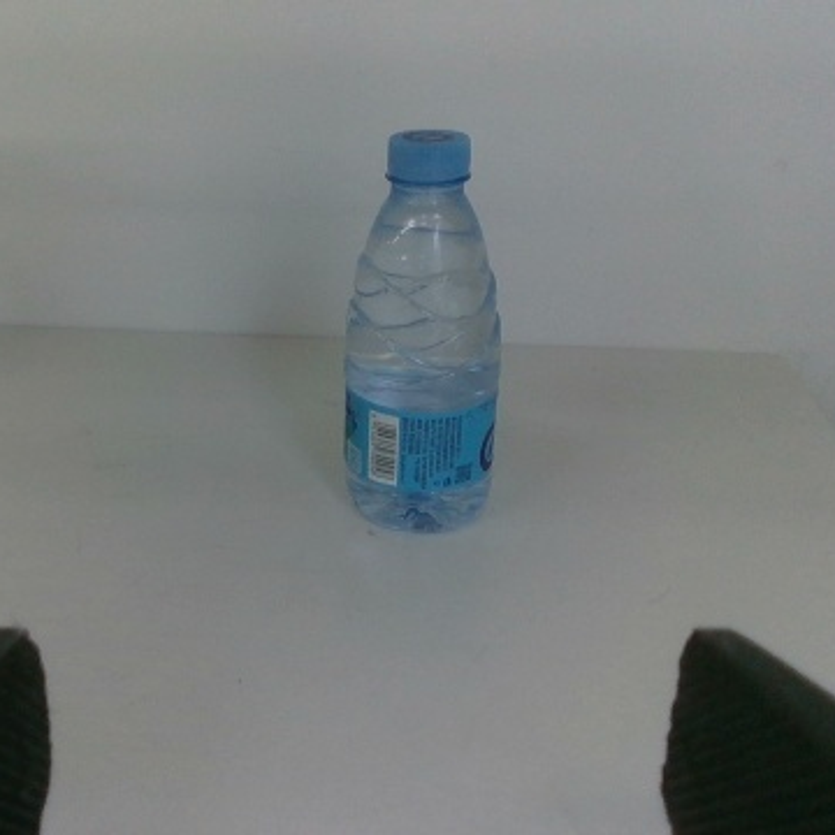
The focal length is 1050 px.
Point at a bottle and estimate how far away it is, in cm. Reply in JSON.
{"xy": [425, 311], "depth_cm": 40.7}
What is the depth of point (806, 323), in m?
0.61
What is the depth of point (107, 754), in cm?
33.5
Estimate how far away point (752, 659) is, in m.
0.10
